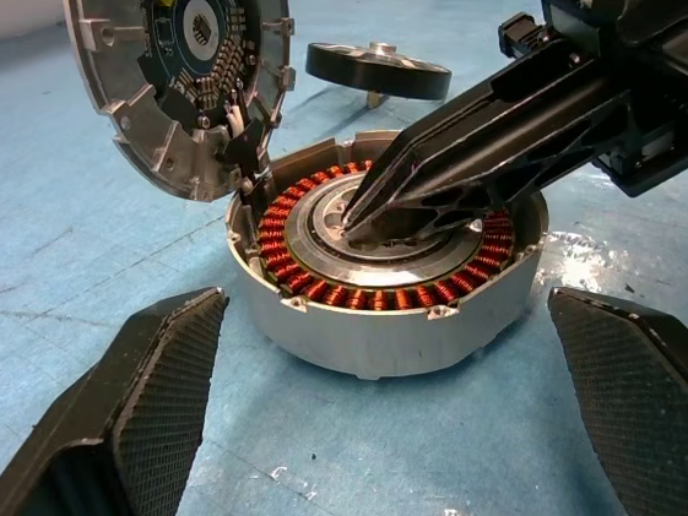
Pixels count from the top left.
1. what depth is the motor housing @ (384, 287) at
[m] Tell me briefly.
The motor housing @ (384, 287) lies at roughly 0.129m from the camera.
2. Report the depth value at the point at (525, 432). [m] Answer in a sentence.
The image puts the point at (525, 432) at a depth of 0.122m.
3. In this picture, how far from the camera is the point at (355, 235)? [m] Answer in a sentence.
The camera sees the point at (355, 235) at a depth of 0.141m.
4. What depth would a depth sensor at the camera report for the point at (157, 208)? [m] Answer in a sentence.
By my estimate, the point at (157, 208) is 0.217m from the camera.
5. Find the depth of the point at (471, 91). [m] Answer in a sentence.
The distance from the camera to the point at (471, 91) comes out to 0.130m.
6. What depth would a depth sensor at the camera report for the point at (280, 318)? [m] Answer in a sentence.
The point at (280, 318) has a depth from the camera of 0.126m.
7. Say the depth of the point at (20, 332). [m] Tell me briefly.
Measured from the camera, the point at (20, 332) is 0.161m away.
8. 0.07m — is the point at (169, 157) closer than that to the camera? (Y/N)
N
